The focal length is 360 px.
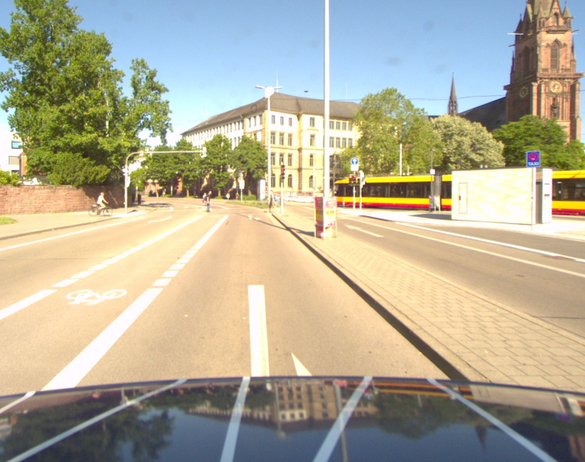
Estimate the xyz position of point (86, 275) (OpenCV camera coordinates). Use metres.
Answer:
(-4.49, 0.97, 7.40)

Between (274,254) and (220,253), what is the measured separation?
5.16 feet

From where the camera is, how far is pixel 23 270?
305 inches

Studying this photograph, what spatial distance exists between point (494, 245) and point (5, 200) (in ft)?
94.6

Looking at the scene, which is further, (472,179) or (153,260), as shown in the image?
(472,179)

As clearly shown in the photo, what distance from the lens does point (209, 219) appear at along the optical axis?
22.1 meters

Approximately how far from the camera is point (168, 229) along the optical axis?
1667cm

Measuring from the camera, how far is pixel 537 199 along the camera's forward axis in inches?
777

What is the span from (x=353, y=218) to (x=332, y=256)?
52.5ft

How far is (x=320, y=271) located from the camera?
25.4 ft

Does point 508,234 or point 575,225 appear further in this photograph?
point 575,225

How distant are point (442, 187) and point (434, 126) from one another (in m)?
42.0

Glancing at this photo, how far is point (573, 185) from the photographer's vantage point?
27.1 metres

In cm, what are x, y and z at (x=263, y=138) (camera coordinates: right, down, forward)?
(-650, -1976, 7483)

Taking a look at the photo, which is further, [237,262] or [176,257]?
[176,257]

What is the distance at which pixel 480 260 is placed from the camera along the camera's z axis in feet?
31.6

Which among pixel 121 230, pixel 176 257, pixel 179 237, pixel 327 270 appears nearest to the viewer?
pixel 327 270

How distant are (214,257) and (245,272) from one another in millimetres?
2061

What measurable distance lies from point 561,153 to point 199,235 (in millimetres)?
89371

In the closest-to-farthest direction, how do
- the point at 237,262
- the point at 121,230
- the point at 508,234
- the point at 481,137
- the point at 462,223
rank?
the point at 237,262, the point at 508,234, the point at 121,230, the point at 462,223, the point at 481,137

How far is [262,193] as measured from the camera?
223 feet

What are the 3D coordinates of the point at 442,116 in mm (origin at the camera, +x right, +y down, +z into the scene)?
(27478, -21514, 69706)

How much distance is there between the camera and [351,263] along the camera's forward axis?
26.2 ft
